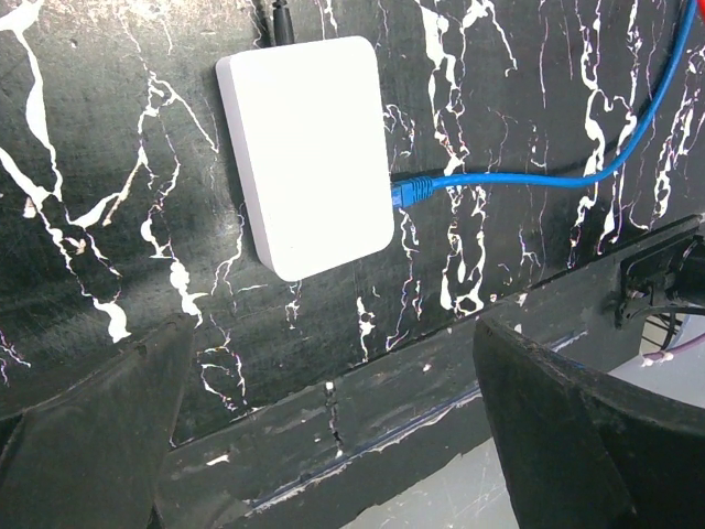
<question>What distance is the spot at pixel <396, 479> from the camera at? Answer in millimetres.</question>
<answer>It's roughly 346 millimetres from the lens.</answer>
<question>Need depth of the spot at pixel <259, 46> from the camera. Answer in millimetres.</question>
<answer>I'd say 212 millimetres.</answer>
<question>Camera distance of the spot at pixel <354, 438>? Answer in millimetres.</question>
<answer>That's 314 millimetres.</answer>
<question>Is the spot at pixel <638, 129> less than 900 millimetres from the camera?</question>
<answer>yes</answer>
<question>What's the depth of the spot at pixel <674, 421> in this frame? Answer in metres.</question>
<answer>0.069 metres or so.</answer>
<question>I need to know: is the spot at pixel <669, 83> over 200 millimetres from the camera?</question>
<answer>yes</answer>
